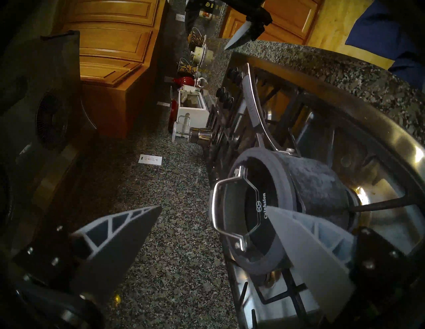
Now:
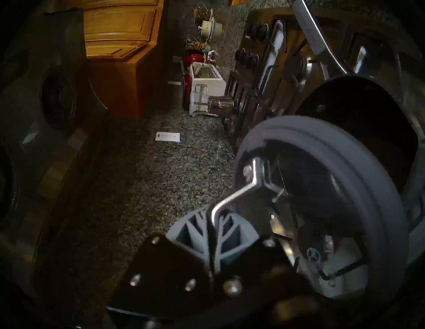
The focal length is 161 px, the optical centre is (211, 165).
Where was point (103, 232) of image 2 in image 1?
hidden
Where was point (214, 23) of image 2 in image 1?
[205, 50]
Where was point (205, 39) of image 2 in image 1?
[196, 64]
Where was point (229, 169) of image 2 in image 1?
[204, 195]
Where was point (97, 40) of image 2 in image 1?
[92, 55]
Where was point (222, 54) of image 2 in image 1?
[209, 83]
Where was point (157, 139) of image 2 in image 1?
[140, 161]
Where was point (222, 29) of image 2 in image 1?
[213, 56]
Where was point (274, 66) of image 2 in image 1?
[243, 114]
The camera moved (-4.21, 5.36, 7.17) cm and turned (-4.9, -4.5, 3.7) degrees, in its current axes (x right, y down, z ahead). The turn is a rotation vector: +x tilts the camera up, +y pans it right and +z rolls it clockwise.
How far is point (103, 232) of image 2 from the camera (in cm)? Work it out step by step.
Same point in image 1: hidden, so can't triangulate
Depth by eye ~ 40.0 cm
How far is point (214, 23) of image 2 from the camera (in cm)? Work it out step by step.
Same point in image 1: (205, 50)
Lens distortion: too large to triangulate
Depth by eye ~ 127.6 cm
